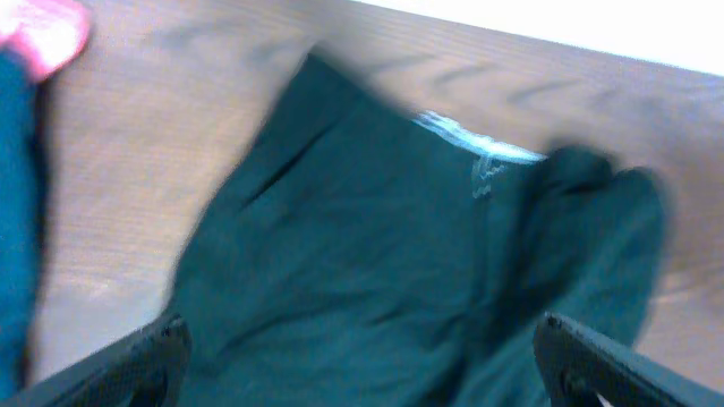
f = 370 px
nearest pick (point (673, 386), point (120, 316))	point (673, 386)
measured depth of point (108, 109)	35cm
camera depth of point (59, 356)	31cm
lens-to-point (103, 246) distance	33cm
deeper of point (692, 249) and point (551, 231)	point (692, 249)
